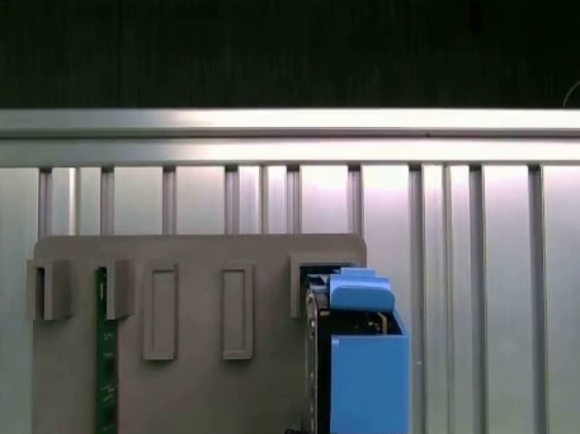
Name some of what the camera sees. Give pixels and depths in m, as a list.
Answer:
- green board (99, 381): 0.289 m
- disk (364, 367): 0.117 m

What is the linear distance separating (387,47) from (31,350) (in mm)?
1029

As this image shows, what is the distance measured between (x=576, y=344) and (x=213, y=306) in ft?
0.77

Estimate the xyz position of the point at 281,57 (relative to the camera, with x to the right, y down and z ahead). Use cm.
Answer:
(-1.9, -36.1, 115.3)

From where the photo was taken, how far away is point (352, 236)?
1.029ft

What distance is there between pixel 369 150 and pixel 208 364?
6.63 inches

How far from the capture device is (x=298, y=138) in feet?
1.07

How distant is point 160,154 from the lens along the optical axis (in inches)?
12.83

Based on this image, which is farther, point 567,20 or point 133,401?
point 567,20

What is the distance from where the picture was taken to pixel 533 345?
0.31m

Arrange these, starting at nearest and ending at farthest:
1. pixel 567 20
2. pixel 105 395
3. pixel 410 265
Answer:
pixel 105 395 < pixel 410 265 < pixel 567 20

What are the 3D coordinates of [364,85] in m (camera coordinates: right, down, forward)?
(0.171, -0.298, 1.144)

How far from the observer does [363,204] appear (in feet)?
1.05

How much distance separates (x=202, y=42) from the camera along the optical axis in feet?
3.81

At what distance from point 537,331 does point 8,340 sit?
33.8 centimetres

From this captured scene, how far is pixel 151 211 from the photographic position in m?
0.32

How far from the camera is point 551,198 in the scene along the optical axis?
12.60 inches

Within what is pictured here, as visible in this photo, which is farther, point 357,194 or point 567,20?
point 567,20
